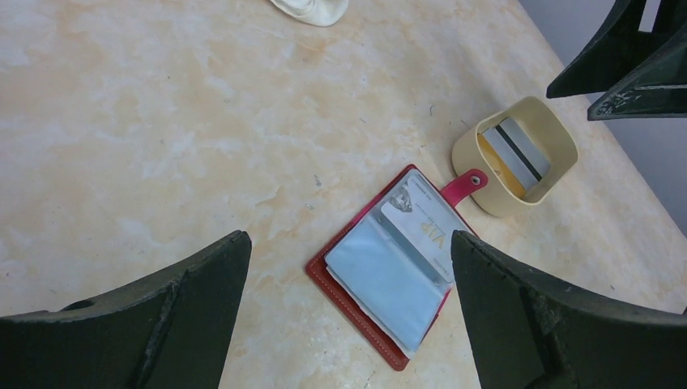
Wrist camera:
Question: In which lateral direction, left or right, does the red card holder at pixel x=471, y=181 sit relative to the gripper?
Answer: Right

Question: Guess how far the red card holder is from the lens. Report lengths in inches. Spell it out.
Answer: Thirteen inches

